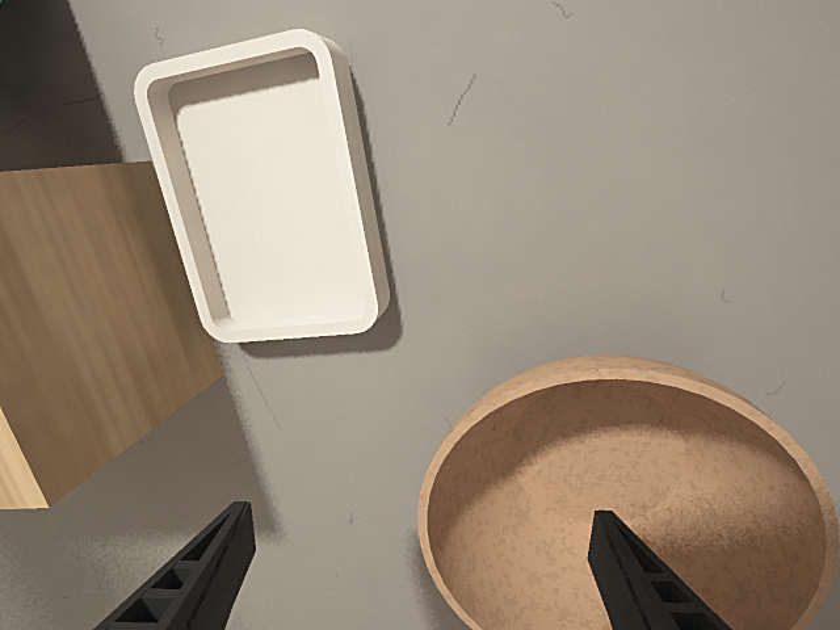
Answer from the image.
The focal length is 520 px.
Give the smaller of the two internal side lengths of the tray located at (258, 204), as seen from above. Approximately 46 mm.
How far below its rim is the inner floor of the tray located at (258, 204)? Approximately 8 mm.
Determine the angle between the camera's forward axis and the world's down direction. Approximately 23 deg.
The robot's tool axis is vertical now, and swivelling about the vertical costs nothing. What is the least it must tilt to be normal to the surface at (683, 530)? Approximately 53 deg.
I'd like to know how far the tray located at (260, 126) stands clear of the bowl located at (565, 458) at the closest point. Approximately 35 mm.
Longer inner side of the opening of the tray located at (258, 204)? Approximately 66 mm.
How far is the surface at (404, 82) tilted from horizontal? Approximately 0 deg.
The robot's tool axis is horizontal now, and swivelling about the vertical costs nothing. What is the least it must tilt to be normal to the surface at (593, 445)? Approximately 90 deg.
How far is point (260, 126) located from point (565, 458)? Approximately 118 mm.
